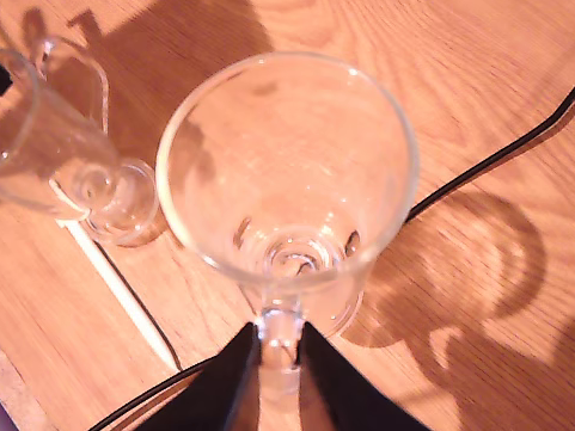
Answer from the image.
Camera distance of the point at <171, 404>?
Estimated at 9.1cm.
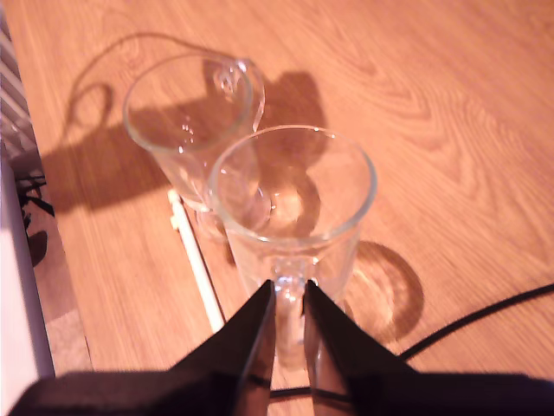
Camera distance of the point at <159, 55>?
Estimated at 37.3cm.
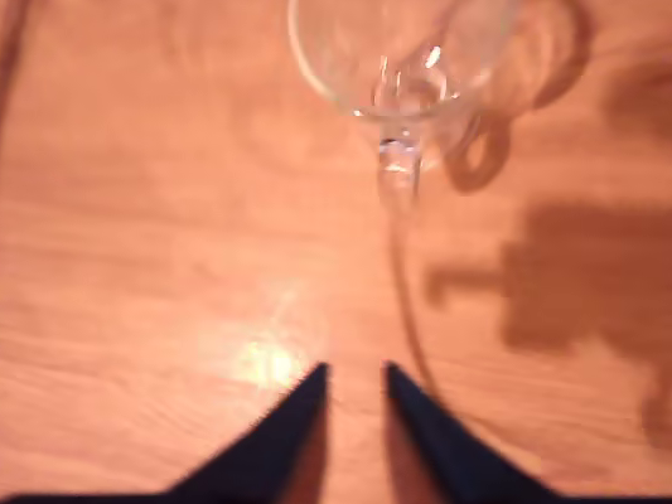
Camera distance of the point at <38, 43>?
Estimated at 32.4cm.
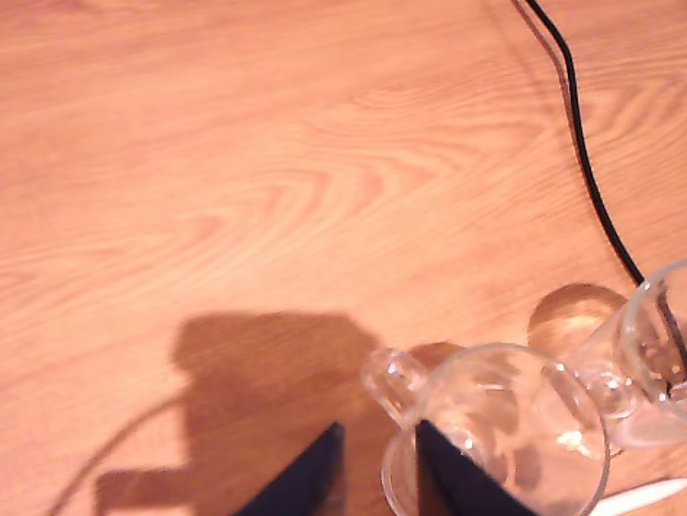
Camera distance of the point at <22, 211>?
Estimated at 34.6cm.
